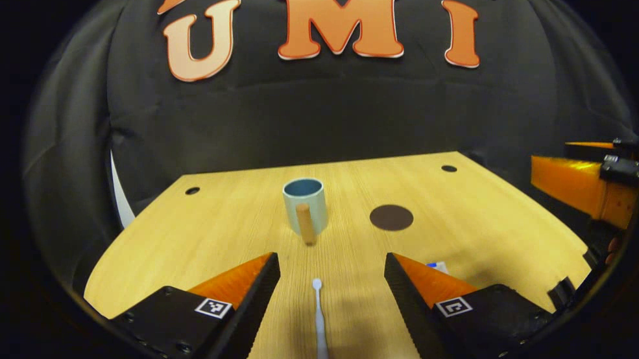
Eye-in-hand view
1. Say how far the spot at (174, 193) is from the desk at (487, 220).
943 mm
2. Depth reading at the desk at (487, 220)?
360 mm
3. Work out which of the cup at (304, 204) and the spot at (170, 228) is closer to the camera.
The cup at (304, 204)
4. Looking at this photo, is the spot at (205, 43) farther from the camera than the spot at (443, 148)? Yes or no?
No
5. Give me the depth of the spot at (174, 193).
611 mm
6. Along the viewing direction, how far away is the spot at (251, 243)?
403 mm
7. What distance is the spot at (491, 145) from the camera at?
663 mm
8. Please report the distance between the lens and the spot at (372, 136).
656 mm
